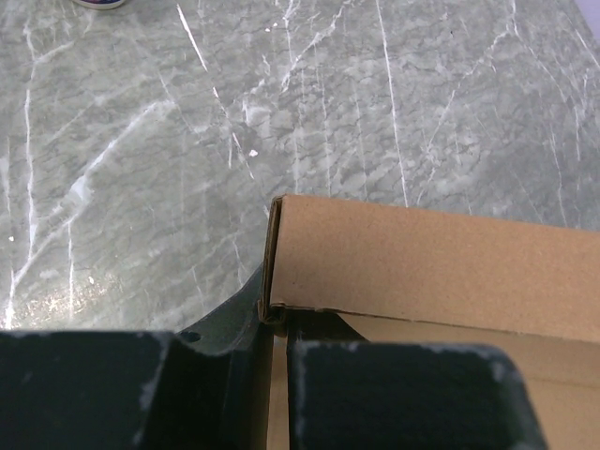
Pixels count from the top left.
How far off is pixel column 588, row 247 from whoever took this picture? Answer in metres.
Approx. 0.09 metres
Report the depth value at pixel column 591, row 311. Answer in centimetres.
Approx. 9 centimetres
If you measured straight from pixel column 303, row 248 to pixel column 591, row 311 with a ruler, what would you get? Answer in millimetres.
Approx. 70 millimetres
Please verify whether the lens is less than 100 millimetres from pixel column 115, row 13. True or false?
False
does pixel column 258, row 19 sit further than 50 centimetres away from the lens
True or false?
False
